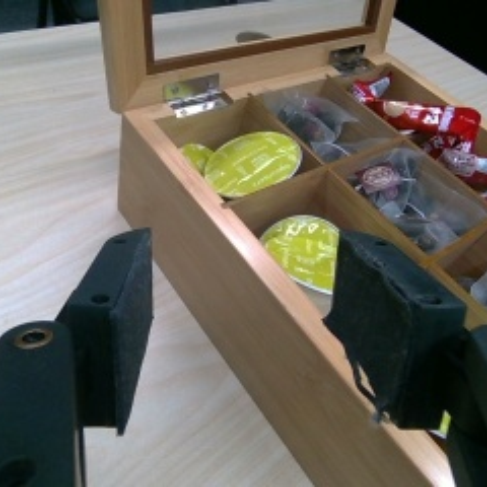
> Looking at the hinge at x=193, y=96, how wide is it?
1.9 cm
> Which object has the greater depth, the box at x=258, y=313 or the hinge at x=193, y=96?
the hinge
